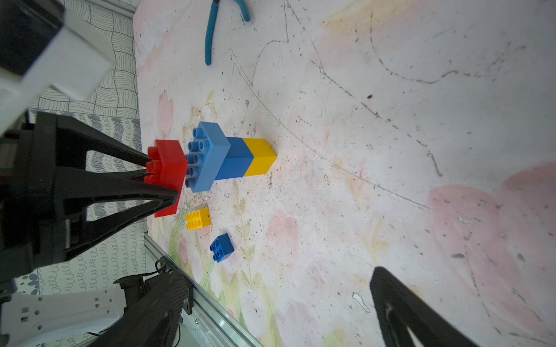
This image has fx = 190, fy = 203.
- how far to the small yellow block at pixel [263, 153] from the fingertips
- 153 millimeters, roughly.
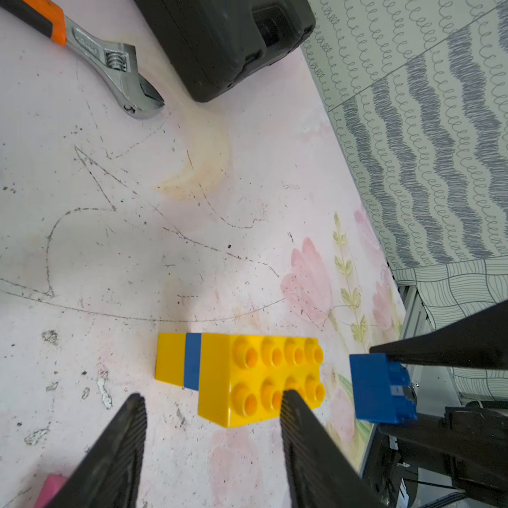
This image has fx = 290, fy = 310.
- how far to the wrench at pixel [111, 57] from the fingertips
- 248 millimeters, roughly.
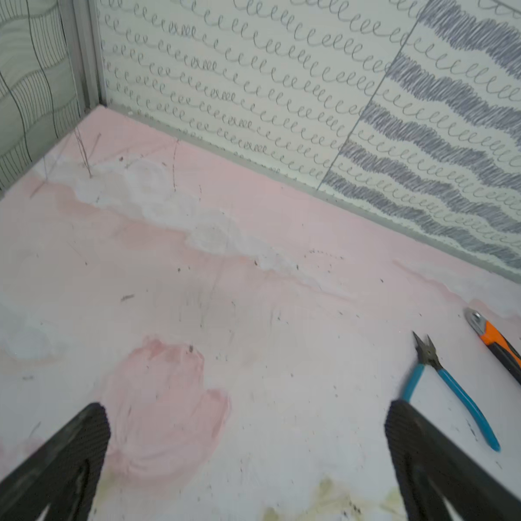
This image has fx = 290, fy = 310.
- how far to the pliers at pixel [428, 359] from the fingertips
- 340 millimeters, roughly.
